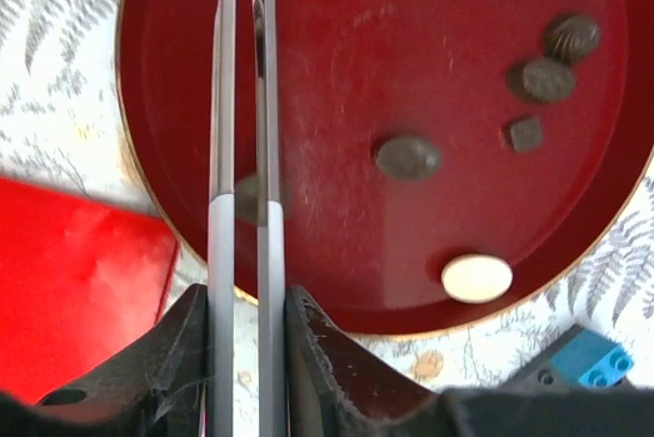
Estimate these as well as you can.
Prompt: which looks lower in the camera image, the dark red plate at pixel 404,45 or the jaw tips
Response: The jaw tips

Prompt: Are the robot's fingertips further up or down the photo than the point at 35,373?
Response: Up

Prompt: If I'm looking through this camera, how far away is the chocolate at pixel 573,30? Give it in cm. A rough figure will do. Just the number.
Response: 29

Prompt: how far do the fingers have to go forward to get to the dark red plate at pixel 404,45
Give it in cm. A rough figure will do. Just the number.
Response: 19

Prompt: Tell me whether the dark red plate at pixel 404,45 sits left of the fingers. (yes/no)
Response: No

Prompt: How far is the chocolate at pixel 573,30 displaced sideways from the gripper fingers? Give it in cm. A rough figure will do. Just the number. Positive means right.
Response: 18

